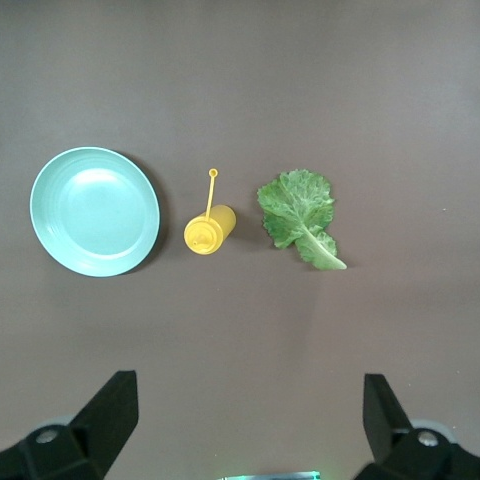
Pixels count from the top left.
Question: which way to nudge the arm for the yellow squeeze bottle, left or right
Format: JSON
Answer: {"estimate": "left"}

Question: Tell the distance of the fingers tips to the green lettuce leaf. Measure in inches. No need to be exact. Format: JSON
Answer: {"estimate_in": 17}

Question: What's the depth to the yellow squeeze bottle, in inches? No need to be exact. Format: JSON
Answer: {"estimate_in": 18}

